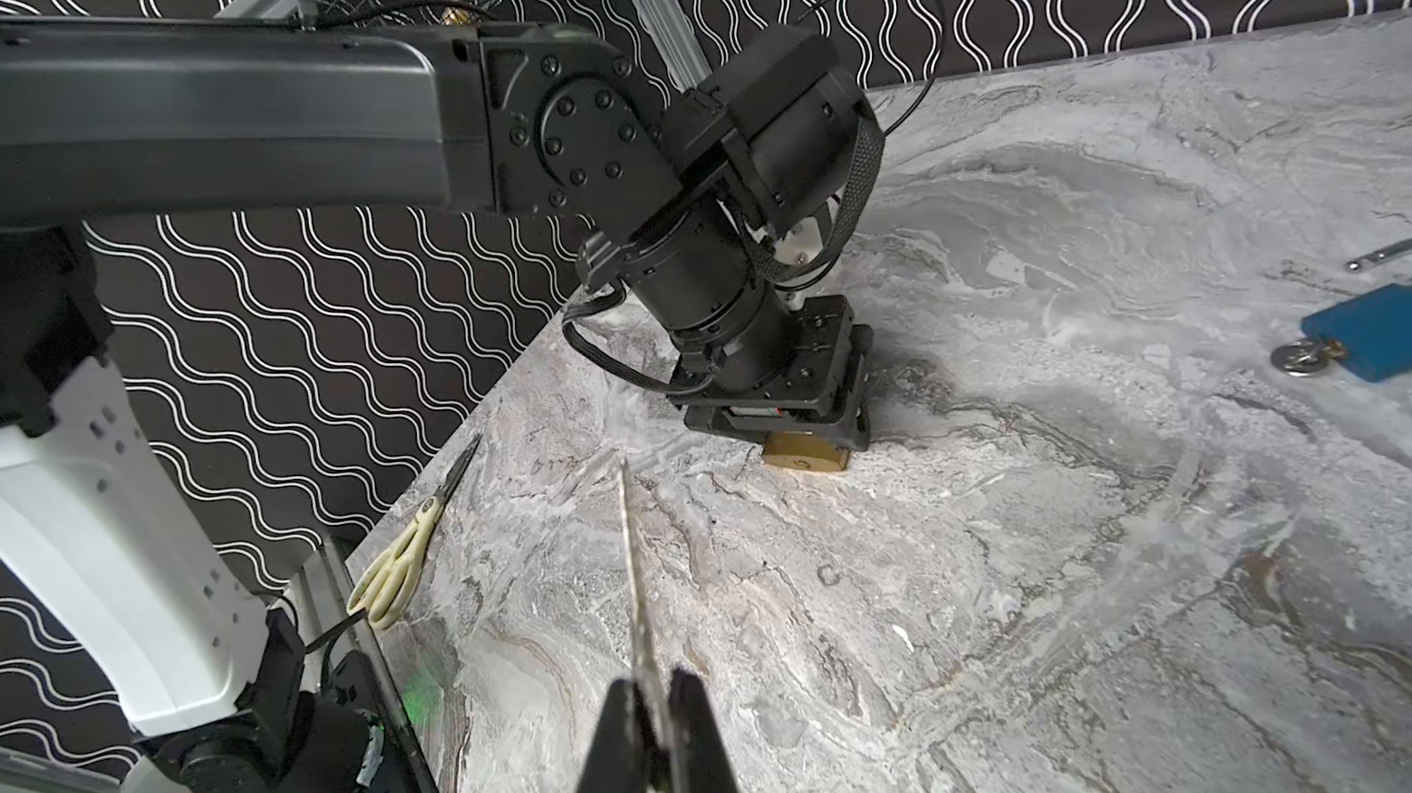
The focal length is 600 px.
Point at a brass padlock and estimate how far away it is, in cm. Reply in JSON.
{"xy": [805, 458], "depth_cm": 38.5}
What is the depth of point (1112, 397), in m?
0.32
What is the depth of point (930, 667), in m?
0.29
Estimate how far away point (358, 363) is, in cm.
66.8
